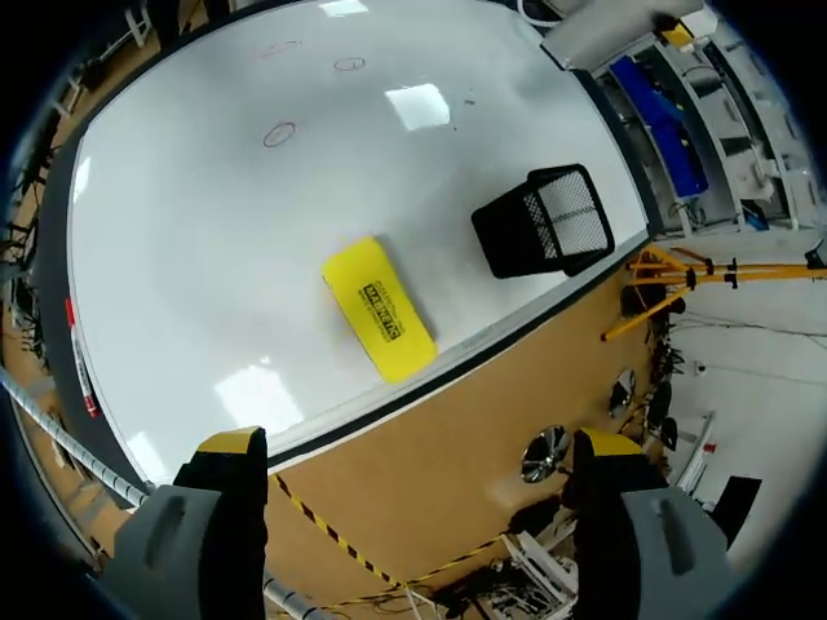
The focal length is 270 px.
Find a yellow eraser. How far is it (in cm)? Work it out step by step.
Position in the image: (359, 277)
Opposite edges: (345, 250), (415, 372)
Size in pixels = √((415 − 345)² + (372 − 250)²) = 141 px
True size ≈ 10.9 cm
Depth = focal length × true size / size in pixels = 270 × 10.9 / 141 = 20.9 cm
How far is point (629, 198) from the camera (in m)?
0.341
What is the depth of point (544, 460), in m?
1.255
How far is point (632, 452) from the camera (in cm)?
7.1
